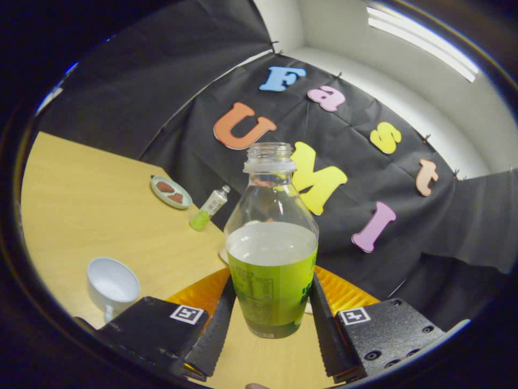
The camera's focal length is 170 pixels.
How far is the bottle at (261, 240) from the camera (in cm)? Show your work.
Real size ≈ 5.6 cm
Opposite edges: (226, 240), (317, 240)
Size in the image = 317 - 226 = 91 px
Depth = focal length * real size / size in the image = 170 * 5.6 / 91 = 10.5 cm
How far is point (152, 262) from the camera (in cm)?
30.8
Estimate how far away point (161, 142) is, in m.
0.847
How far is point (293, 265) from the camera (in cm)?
9.3
